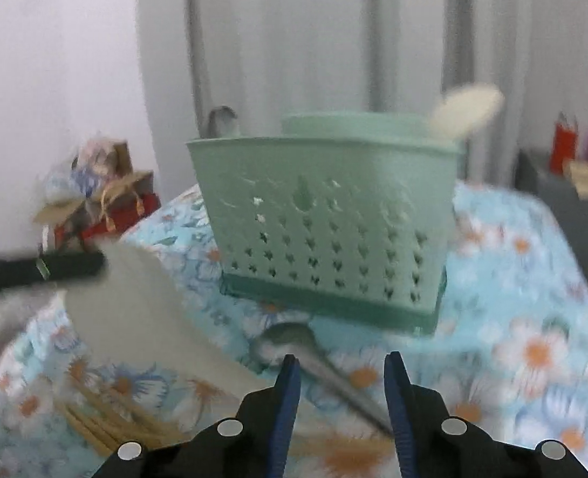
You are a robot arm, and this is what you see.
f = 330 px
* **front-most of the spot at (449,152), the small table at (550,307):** spot at (449,152)
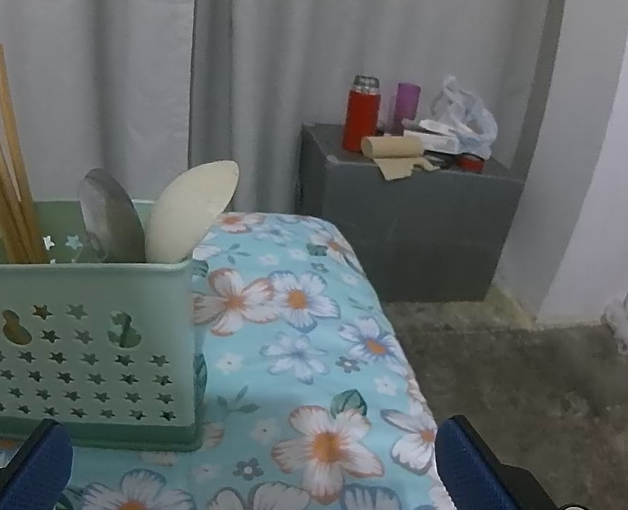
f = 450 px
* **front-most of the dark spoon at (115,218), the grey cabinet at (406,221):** dark spoon
